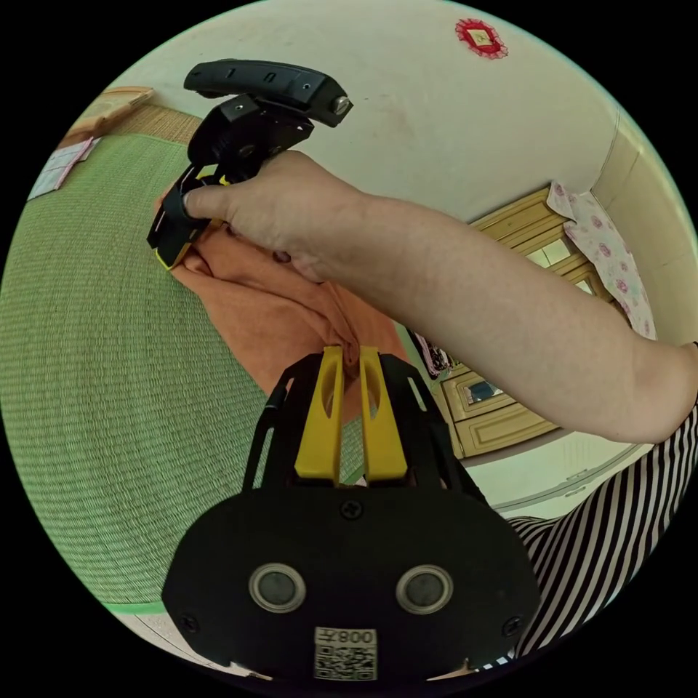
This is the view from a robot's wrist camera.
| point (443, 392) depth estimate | 187 cm |
